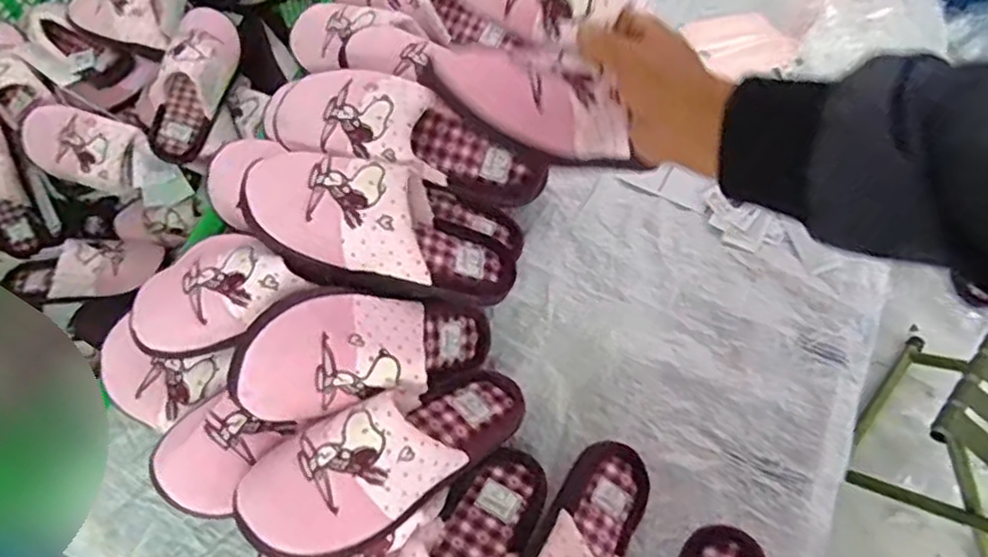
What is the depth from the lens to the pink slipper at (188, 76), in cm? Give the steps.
Edge pixels: (223, 13), (158, 157)
True span across the view ~ 23.7 cm
Span in pixels = sqrt((223 - 158)**2 + (157 - 13)**2) = 158 px
Focal length ~ 690 px
Distance = focal length * true span / span in pixels = 690 * 23.7 / 158 = 103.5 cm
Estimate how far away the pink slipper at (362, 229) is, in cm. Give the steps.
Edge pixels: (241, 210), (515, 260)
True span across the view ~ 24.2 cm
Span in pixels = sqrt((515 - 241)**2 + (260 - 210)**2) = 279 px
Distance = focal length * true span / span in pixels = 690 * 24.2 / 279 = 59.8 cm
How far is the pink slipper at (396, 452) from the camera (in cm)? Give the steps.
Edge pixels: (250, 543), (515, 384)
True span across the view ~ 24.8 cm
Span in pixels = sqrt((515 - 250)**2 + (543 - 384)**2) = 309 px
Distance = focal length * true span / span in pixels = 690 * 24.8 / 309 = 55.4 cm
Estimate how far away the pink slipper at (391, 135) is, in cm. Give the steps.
Edge pixels: (275, 93), (549, 171)
True span across the view ~ 26.1 cm
Span in pixels = sqrt((549 - 275)**2 + (171 - 93)**2) = 285 px
Distance = focal length * true span / span in pixels = 690 * 26.1 / 285 = 63.2 cm
